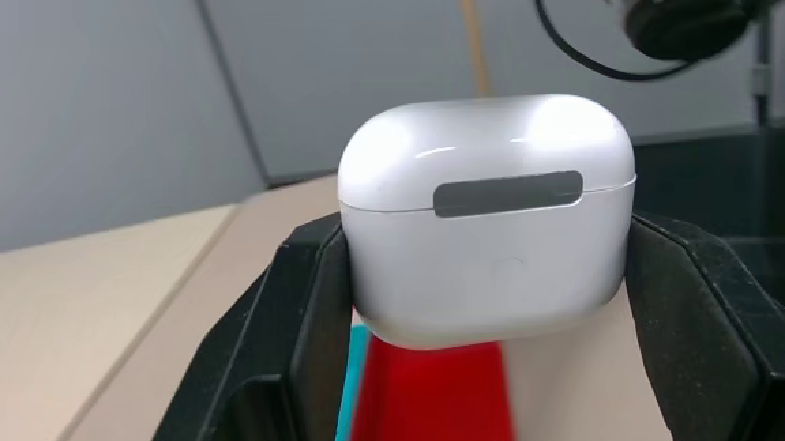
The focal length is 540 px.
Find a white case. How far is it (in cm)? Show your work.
Position in the image: (488, 207)
Endpoints: (347, 237), (631, 197)
Apparent size = √((631 - 347)² + (237 - 197)²) = 287 px
Actual size ≈ 4.7 cm
Depth = focal length × actual size / apparent size = 540 × 4.7 / 287 = 8.8 cm
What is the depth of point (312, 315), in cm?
6.9
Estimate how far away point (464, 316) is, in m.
0.089
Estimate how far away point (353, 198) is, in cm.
8.7
